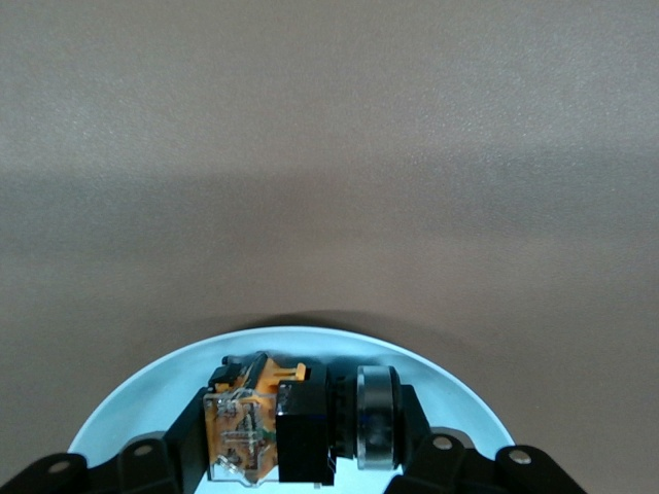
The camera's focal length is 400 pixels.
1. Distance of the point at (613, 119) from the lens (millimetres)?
138 millimetres.
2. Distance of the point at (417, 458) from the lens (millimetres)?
104 millimetres.
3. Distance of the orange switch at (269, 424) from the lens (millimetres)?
130 millimetres.
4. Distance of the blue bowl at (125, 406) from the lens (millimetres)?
147 millimetres.
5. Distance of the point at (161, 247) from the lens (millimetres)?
146 millimetres.
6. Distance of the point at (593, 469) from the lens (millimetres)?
169 millimetres.
